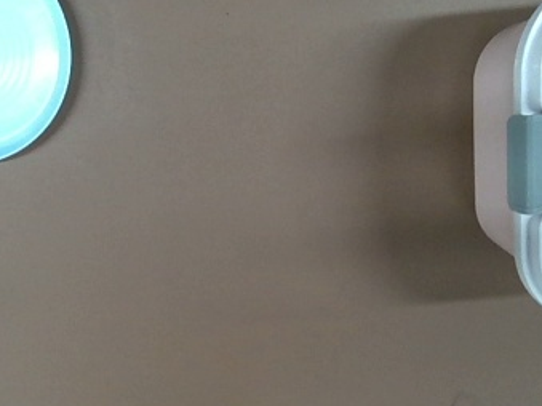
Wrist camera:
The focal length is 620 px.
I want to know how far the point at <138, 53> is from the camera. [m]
about 0.523 m
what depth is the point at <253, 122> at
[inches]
about 21.3 in
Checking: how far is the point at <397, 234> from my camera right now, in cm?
about 57.1 cm
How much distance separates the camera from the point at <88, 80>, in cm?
about 52.3 cm
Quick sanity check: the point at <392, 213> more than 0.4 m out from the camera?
yes
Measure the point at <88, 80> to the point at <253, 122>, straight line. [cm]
about 14.5 cm
